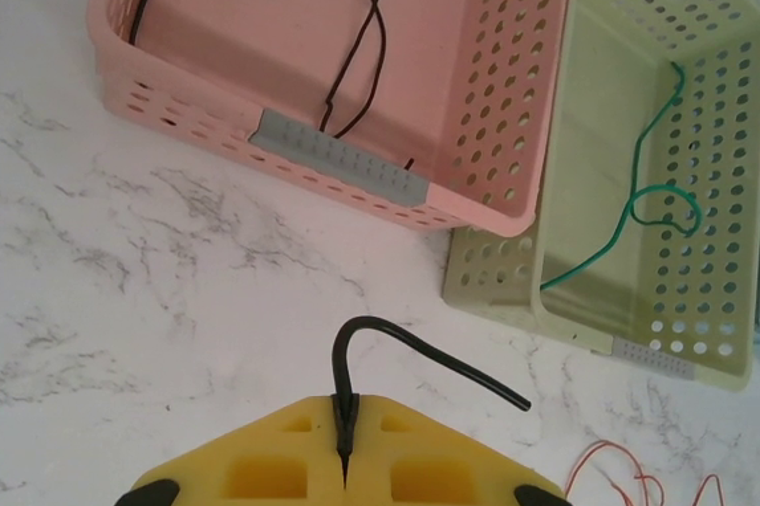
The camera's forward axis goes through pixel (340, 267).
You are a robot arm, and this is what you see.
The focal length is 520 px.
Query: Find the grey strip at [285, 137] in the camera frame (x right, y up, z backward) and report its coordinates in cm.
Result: (-2.1, 5.0, -19.8)
